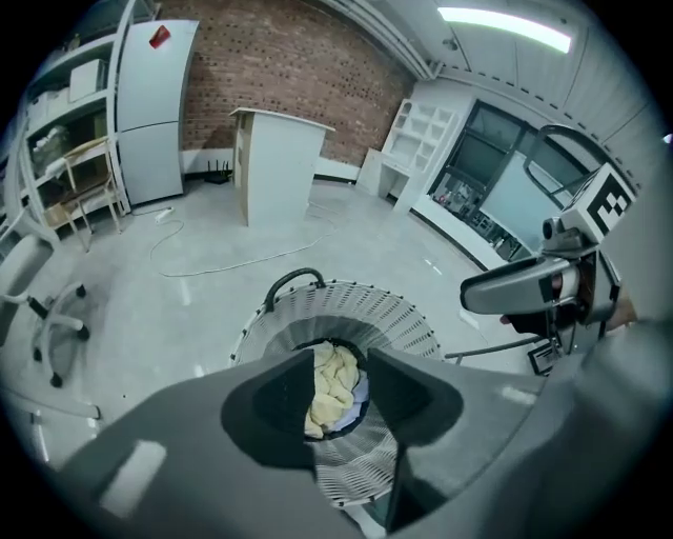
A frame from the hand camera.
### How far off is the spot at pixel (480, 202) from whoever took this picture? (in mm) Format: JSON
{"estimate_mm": 2041}

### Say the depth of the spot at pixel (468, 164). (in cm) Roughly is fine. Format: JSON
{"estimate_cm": 198}

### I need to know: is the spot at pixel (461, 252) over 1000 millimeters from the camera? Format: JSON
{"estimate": true}

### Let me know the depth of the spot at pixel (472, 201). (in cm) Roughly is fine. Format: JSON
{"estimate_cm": 214}

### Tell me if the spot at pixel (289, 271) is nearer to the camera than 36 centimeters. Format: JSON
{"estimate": false}

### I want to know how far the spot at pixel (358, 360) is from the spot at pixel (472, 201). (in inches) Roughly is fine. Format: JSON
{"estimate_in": 126}

